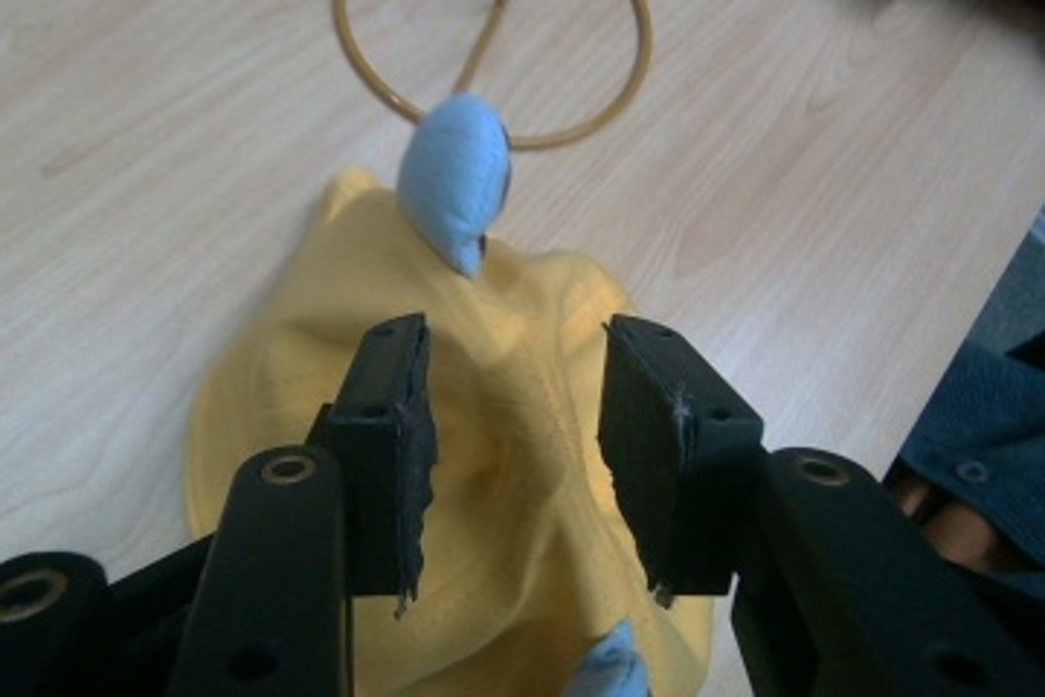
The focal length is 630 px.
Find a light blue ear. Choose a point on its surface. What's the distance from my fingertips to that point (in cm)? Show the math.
Where the fingertips would meet: at (512, 390), depth: about 11.4 cm
Light blue ear: at (457, 161), depth: about 12.3 cm
Ahead = object depth - fingertip depth = 12.3 - 11.4 = 0.9 cm
Right of the fingertips: about -1.0 cm
Down from the fingertips: about -4.4 cm
Total distance = sqrt(ahead^2 + right^2 + down^2) = sqrt(0.9^2 + (-1.0)^2 + (-4.4)^2) = 4.6 cm
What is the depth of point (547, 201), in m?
0.290
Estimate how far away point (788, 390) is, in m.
0.282
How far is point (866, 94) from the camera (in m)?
0.339
